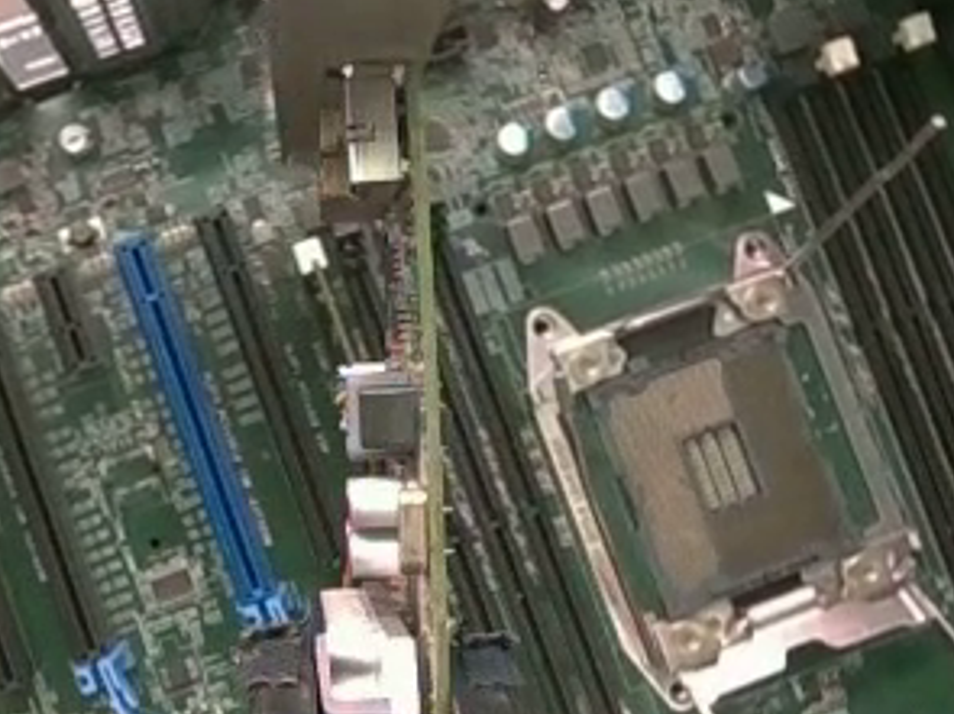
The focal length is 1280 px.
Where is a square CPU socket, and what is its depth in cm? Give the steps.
Pixel: (706, 437)
Edge pixels: (682, 360), (761, 582)
Apparent span = sqrt((761 - 682)**2 + (582 - 360)**2) = 236 px
Physical span ~ 5.6 cm
Distance from the camera = focal length * physical span / apparent span = 1280 * 5.6 / 236 = 30.4 cm
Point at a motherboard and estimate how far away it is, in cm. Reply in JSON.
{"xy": [755, 395], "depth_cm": 30.9}
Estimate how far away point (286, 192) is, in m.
0.312
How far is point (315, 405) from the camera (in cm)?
30.6
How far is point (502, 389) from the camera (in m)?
0.308
